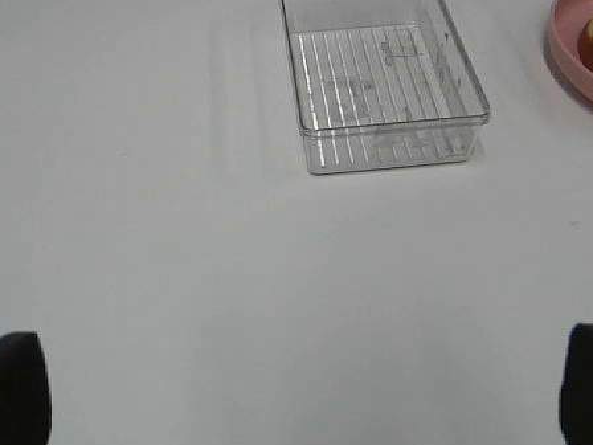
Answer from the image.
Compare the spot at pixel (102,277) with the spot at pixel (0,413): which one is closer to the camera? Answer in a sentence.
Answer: The spot at pixel (0,413) is nearer.
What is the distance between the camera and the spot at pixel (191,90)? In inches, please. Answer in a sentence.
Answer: The depth is 21.3 in.
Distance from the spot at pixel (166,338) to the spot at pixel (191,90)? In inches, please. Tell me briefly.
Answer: About 9.0 in, straight-line.
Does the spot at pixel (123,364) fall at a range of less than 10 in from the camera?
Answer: no
